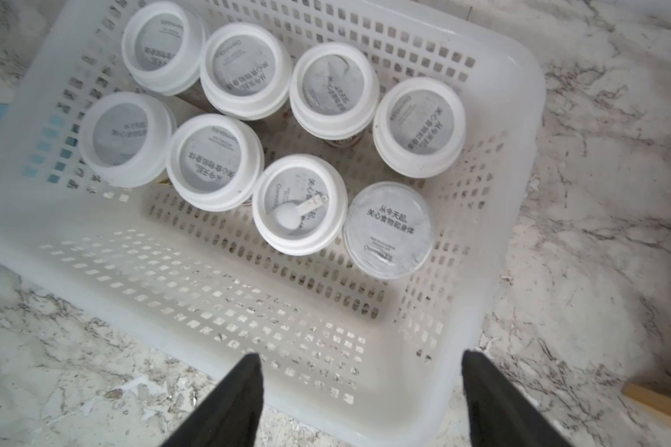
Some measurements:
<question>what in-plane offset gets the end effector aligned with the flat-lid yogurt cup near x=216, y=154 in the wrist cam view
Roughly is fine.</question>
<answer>left: 0.11m and up: 0.02m</answer>
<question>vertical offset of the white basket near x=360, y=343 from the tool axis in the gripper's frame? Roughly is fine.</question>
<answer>down: 0.12m</answer>
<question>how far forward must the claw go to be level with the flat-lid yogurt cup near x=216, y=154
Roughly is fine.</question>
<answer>0.15m</answer>
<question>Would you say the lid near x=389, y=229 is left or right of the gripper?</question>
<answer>right</answer>
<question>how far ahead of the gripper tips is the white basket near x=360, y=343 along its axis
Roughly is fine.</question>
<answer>0.11m</answer>
